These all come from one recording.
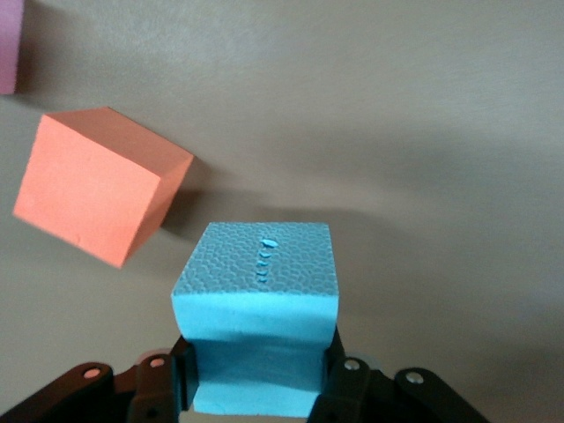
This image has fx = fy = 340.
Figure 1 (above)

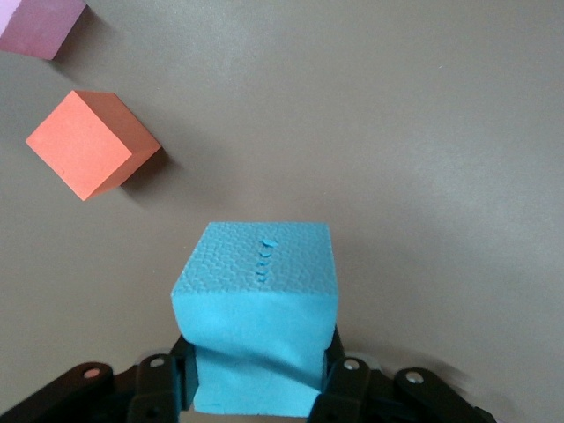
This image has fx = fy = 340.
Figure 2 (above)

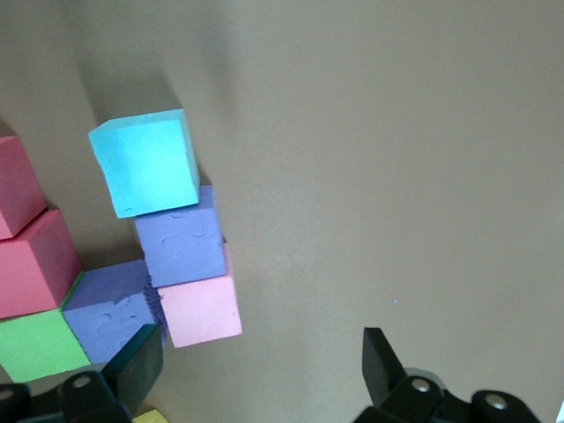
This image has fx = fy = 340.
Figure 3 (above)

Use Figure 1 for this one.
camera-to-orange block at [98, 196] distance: 17.5 centimeters
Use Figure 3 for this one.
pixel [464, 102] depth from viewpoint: 32.5 centimeters
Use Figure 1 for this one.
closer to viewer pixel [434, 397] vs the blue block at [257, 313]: Pixel [434, 397]
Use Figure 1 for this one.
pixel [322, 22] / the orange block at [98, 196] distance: 15.7 centimeters
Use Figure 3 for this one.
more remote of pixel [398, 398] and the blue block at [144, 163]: The blue block at [144, 163]
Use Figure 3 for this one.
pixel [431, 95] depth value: 31.5 centimeters
